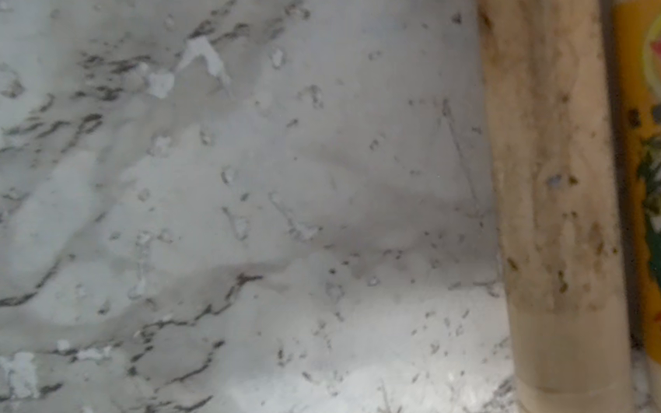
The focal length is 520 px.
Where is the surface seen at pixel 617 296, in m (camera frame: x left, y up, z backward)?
(-0.051, -0.015, -0.084)

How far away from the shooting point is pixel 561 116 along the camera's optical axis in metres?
0.079

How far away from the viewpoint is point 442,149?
106 millimetres

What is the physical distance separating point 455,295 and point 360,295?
2.1 centimetres

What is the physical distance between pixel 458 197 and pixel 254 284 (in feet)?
0.156

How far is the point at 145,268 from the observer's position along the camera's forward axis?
129 mm

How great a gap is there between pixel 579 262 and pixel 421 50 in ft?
0.163

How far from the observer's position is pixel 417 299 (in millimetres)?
114

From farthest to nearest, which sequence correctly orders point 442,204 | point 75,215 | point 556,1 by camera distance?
point 75,215, point 442,204, point 556,1

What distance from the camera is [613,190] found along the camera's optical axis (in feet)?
0.271

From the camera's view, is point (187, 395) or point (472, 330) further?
point (187, 395)

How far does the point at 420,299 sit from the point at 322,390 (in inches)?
1.21

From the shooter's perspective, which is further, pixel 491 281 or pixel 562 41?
pixel 491 281

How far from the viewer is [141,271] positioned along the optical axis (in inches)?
5.08

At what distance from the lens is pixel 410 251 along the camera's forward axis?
0.112m

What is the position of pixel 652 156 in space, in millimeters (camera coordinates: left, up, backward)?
(-54, 8, -78)

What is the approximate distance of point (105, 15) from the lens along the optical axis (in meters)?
0.119

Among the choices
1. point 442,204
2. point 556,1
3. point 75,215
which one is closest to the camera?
point 556,1

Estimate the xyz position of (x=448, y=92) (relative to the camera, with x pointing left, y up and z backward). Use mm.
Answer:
(-24, 21, -103)

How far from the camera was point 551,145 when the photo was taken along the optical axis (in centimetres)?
8.0

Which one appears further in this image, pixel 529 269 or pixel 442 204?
pixel 442 204

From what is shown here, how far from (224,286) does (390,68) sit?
5.7 cm
